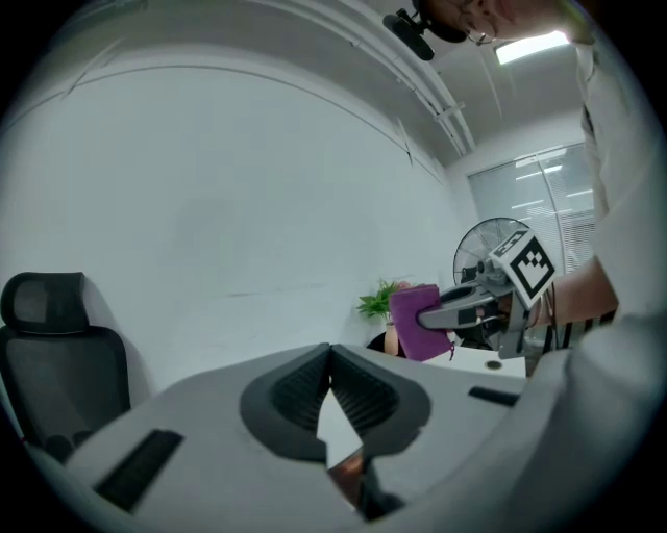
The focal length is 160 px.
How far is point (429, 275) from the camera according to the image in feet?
3.646

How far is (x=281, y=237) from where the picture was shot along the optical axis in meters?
0.506

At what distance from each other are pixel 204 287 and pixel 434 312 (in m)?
0.520

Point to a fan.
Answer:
[488,240]

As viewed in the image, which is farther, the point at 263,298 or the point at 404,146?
the point at 404,146

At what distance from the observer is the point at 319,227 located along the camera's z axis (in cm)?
59.1

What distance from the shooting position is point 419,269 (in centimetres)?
101.3

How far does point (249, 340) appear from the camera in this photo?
0.413 meters

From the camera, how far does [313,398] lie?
0.081 meters

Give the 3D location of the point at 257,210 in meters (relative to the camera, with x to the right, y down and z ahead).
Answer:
(-0.248, -0.182, 0.467)

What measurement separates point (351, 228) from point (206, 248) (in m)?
0.550

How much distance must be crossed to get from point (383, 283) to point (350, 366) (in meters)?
0.646

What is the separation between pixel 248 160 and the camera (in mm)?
454

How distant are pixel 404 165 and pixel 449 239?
100.1cm

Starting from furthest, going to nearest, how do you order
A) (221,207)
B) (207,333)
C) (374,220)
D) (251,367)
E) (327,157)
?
1. (374,220)
2. (327,157)
3. (221,207)
4. (207,333)
5. (251,367)

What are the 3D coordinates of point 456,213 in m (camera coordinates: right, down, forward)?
(1.919, -0.826, 2.021)

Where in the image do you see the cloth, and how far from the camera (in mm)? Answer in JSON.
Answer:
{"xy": [410, 335], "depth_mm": 196}

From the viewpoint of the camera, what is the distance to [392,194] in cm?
92.4

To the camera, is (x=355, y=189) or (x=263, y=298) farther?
(x=355, y=189)
